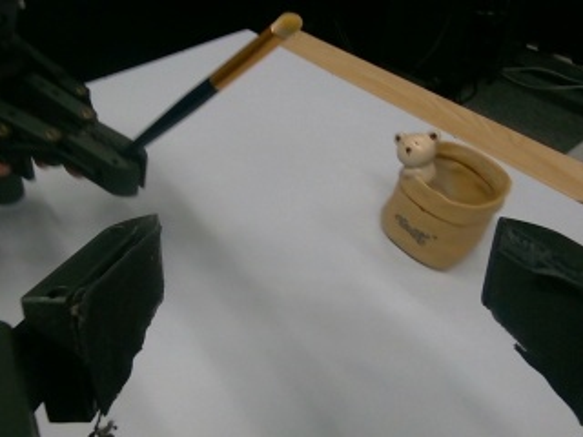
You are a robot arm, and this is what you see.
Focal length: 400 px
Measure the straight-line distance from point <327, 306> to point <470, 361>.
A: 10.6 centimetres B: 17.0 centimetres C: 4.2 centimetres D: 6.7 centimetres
A
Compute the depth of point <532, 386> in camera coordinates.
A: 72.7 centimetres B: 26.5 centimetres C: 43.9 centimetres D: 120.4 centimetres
B
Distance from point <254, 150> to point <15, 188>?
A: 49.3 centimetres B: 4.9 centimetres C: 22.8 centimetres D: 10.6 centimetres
C
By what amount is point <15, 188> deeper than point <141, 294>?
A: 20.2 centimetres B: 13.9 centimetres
A
